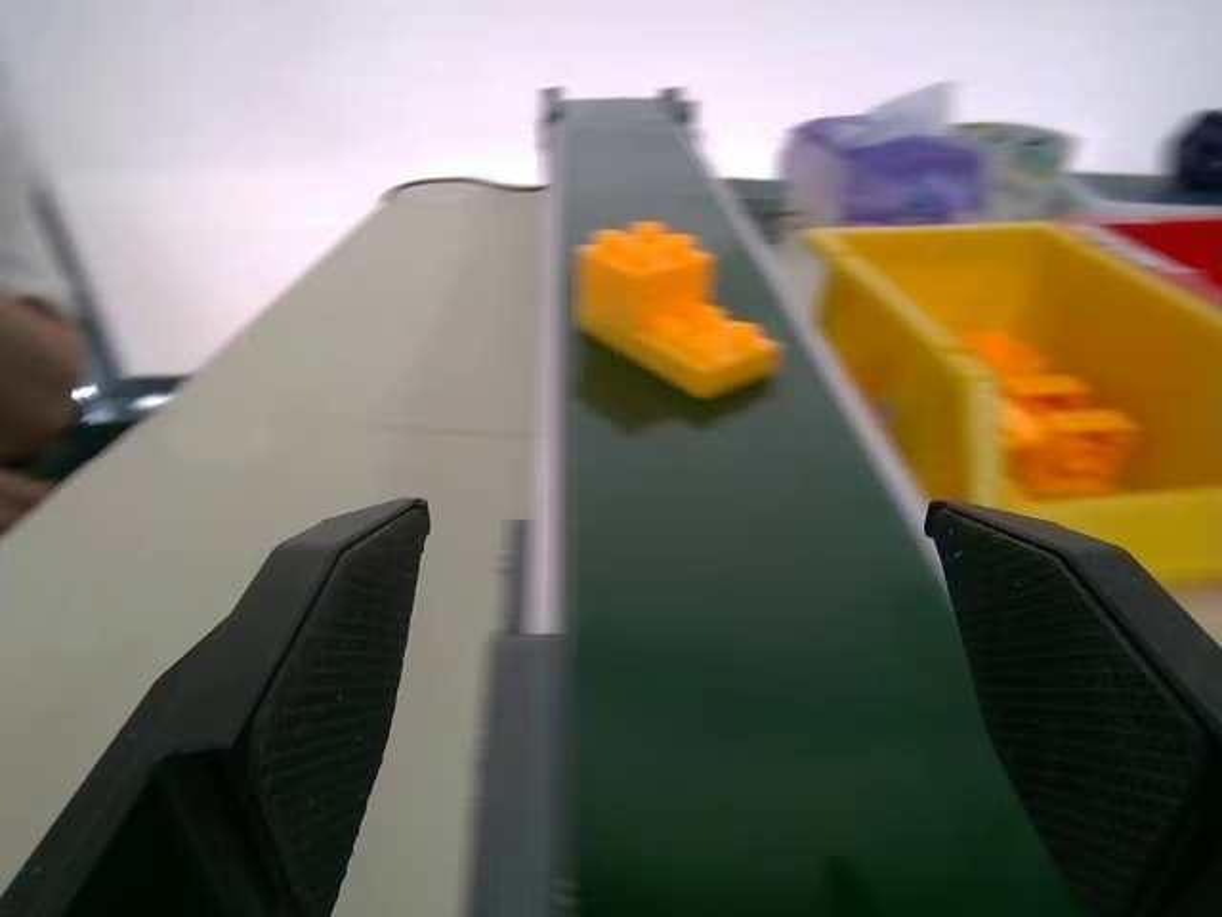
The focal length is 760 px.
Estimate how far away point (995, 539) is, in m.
0.09
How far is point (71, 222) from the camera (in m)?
0.88
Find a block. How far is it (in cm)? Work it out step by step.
Pixel: (646, 276)
Opposite edges: (579, 250), (777, 366)
Size in pixels = sqrt((777 - 579)^2 + (366 - 250)^2) = 229 px
Real size: about 7.2 cm
Distance = focal length * real size / size in pixels = 760 * 7.2 / 229 = 23.9 cm
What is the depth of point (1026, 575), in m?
0.08
